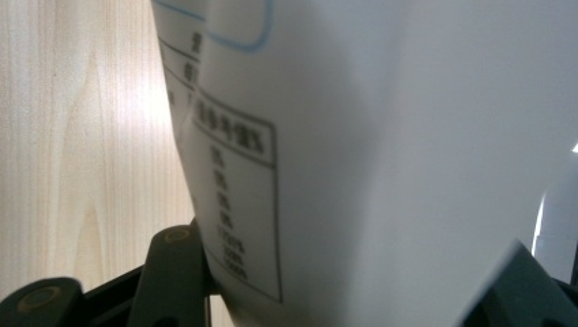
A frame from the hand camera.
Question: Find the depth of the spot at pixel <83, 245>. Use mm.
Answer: 166 millimetres

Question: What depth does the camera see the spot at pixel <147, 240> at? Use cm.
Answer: 22.8 centimetres

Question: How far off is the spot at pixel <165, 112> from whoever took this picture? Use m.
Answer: 0.233 metres

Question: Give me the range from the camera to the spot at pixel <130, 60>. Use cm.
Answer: 18.6 centimetres

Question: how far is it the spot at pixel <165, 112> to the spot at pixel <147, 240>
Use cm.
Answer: 10.1 centimetres

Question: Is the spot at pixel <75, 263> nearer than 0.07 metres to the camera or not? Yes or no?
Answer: no

